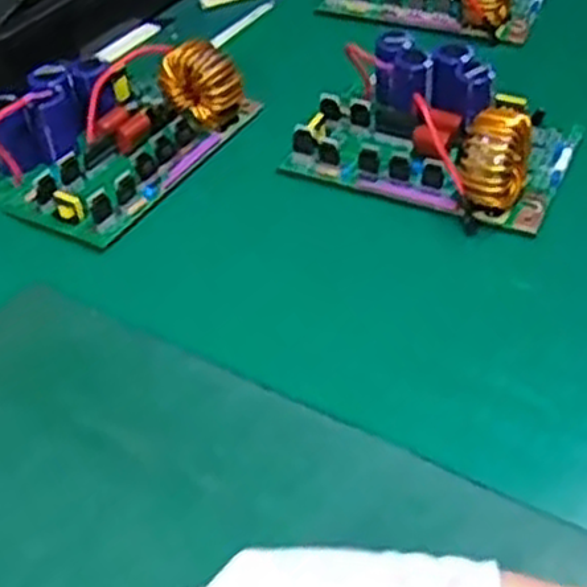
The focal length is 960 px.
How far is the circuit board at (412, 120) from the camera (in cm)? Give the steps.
Endpoints: (321, 95), (571, 163)
True size ≈ 18.7 cm
Size in the image = √((571 − 321)² + (163 − 95)²) = 259 px
Depth = focal length × true size / size in the image = 960 × 18.7 / 259 = 69.3 cm
